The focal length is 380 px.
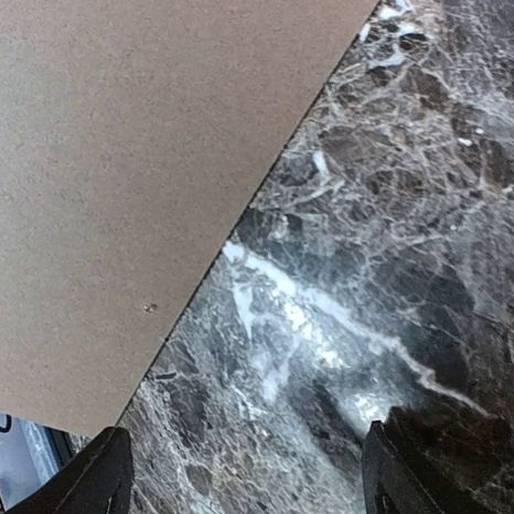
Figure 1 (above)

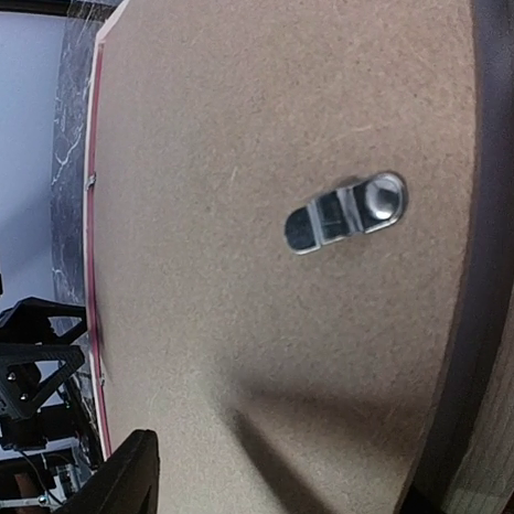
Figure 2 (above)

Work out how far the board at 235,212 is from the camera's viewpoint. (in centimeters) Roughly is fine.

13 cm

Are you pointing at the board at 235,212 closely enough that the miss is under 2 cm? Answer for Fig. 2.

no

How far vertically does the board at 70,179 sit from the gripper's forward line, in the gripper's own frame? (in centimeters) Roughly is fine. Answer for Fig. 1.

6 cm up

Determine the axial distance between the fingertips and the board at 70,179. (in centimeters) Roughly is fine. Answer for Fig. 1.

6 cm

